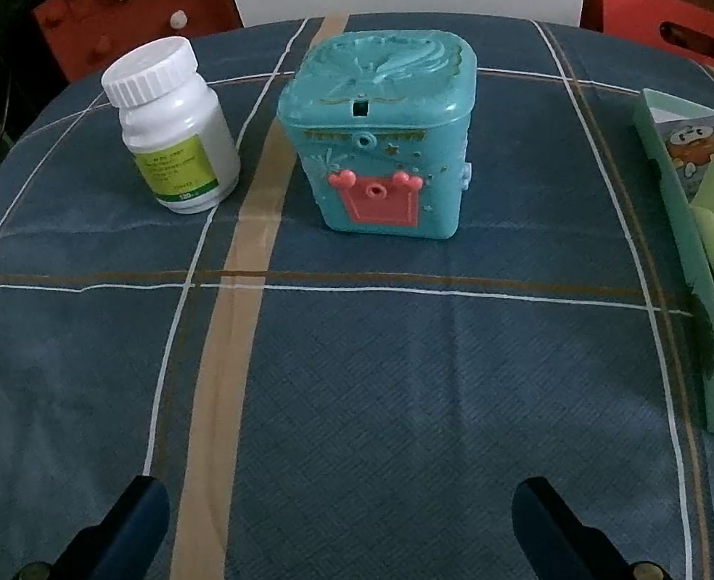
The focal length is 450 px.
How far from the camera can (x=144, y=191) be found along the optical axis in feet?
0.910

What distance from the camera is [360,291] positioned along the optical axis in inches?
8.29

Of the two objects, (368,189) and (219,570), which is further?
(368,189)

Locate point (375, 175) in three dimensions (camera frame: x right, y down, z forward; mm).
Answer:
(8, -50, 191)

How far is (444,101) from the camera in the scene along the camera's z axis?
157mm

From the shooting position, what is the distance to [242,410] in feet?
0.602

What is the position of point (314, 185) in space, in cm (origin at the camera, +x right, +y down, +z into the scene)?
(-2.0, -5.1, 21.0)

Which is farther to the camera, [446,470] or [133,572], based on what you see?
[446,470]

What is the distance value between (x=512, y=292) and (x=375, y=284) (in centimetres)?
6.5

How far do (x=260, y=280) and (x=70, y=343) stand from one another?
0.387 ft

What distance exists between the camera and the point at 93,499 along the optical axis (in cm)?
16.2

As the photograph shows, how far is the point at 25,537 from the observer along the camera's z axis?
0.492ft

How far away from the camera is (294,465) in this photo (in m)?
0.167

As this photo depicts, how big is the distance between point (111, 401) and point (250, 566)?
0.355 ft

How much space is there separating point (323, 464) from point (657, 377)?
0.154 meters

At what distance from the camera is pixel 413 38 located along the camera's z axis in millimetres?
185

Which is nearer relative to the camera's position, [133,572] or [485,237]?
[133,572]
